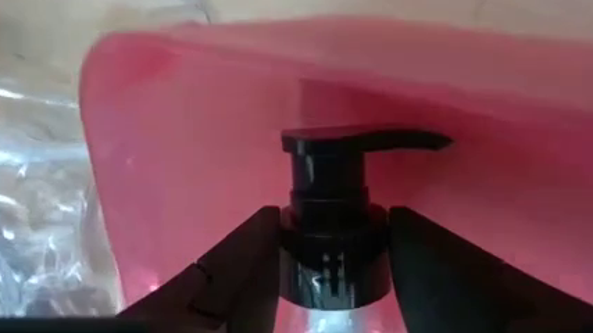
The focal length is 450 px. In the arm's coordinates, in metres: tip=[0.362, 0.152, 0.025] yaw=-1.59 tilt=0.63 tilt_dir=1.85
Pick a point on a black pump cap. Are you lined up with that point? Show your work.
Black pump cap: pixel (333, 150)
Spot straight below the gripper: (337, 229)
Offset right in the picture ~ 0.000 m
Offset up in the picture ~ 0.023 m
Picture right, in the arm's axes = (cos(yaw), sin(yaw)) = (cos(-1.59), sin(-1.59)) = (-0.019, -1.000)
Picture up, in the arm's axes = (-sin(yaw), cos(yaw)) = (1.000, -0.019)
Move = offset right * picture right + offset up * picture up = 0.000 * (-0.019, -1.000) + 0.023 * (1.000, -0.019) = (0.023, 0.000) m
Target = tip + move = (0.362, 0.152) + (0.023, 0.000) = (0.385, 0.152) m
Length of the move = sqrt(0.023**2 + 0.000**2) = 0.023 m
Lined up (within 0.02 m)? 0.023 >= 0.02, so no
